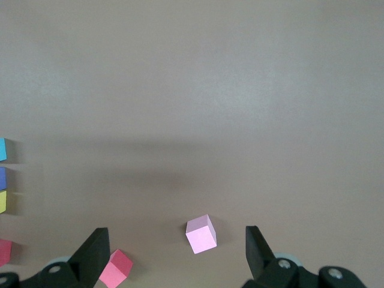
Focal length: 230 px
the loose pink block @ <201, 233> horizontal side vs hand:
right
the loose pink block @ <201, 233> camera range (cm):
56.7
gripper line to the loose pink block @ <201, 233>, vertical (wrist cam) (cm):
down: 20.3
